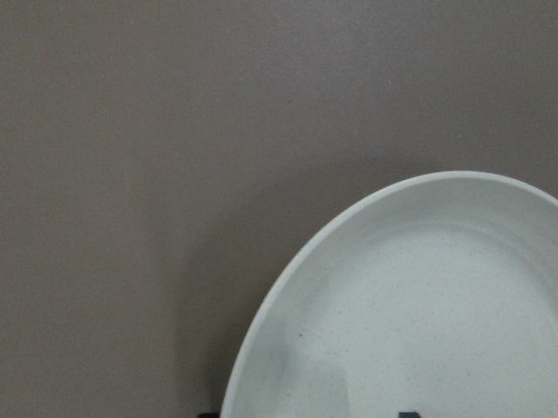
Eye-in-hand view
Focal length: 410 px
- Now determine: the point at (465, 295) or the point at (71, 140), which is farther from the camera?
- the point at (465, 295)
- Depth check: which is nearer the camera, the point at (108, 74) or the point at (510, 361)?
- the point at (108, 74)
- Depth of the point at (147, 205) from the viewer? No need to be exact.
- 15 centimeters
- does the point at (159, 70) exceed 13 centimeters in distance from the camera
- yes
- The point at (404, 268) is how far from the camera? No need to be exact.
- 18 centimeters
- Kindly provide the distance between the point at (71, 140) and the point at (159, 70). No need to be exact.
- 4 centimeters
